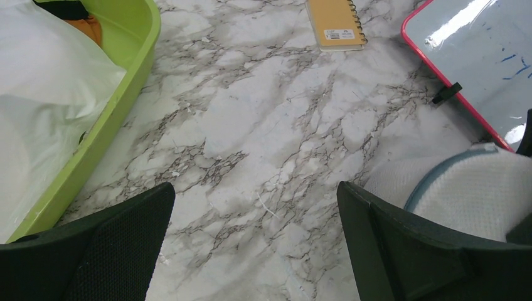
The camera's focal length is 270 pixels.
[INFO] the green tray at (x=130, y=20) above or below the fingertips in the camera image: above
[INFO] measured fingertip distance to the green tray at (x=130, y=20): 31.7 cm
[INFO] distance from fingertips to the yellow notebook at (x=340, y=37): 37.7 cm
